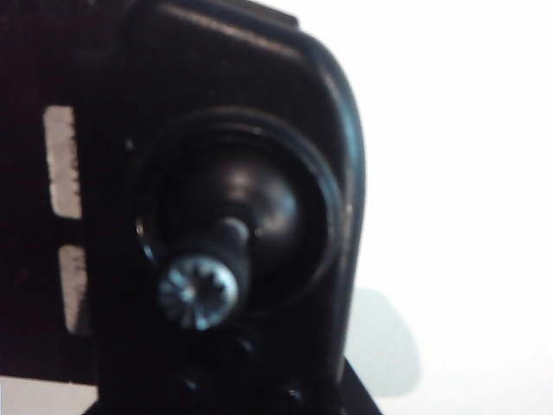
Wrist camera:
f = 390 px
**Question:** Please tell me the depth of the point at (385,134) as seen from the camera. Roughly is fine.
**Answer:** 9 cm

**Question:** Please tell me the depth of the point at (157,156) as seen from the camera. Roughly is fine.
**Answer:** 6 cm

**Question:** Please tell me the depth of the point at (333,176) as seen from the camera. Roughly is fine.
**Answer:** 6 cm

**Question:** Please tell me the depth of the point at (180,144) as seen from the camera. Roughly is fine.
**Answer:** 6 cm

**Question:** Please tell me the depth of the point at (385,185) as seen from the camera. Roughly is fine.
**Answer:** 10 cm

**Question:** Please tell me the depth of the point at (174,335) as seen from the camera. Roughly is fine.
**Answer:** 7 cm

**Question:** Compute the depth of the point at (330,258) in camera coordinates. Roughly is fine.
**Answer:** 7 cm

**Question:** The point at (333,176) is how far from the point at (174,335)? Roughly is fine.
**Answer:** 4 cm

